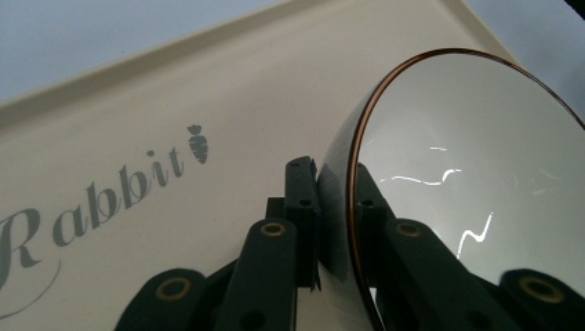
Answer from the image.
**Question:** How far off is point (464, 37) from point (160, 120)? In centimeters, please.
**Answer:** 25.4

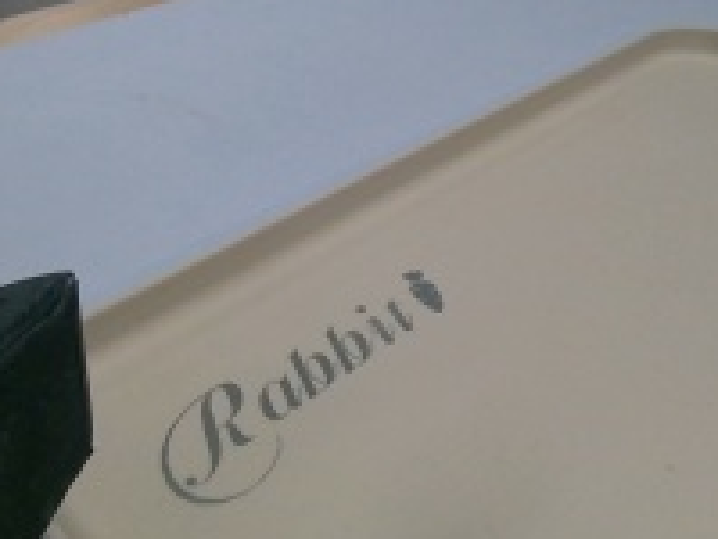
**Question:** How far off is point (461, 522) from point (662, 145)? In centimeters, please.
**Answer:** 20.2

